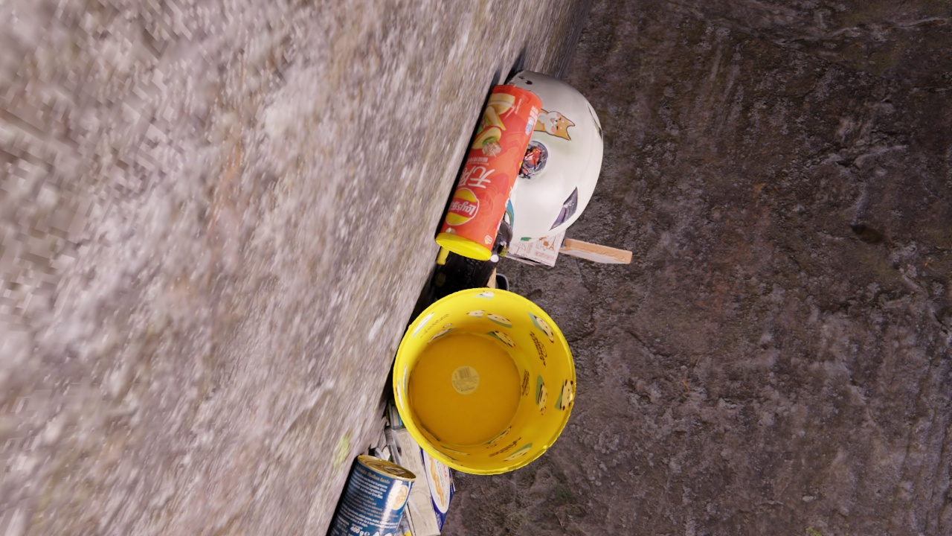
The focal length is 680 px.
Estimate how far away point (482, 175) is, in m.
0.816
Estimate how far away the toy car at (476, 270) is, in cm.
93.6
